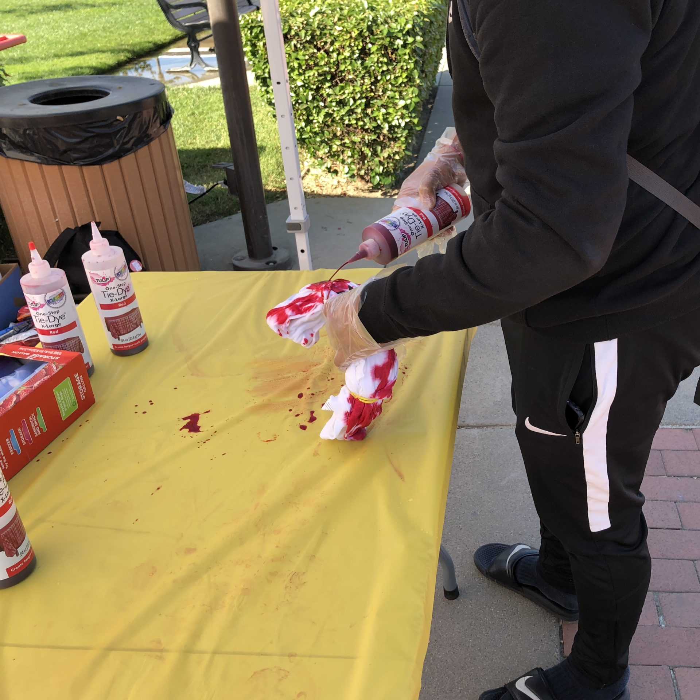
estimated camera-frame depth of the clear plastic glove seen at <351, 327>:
5.1 feet
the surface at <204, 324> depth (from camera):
6.5 feet
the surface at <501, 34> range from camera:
4.0 feet
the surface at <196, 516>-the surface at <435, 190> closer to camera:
the surface at <196, 516>
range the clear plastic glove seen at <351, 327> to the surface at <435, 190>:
1.5 feet
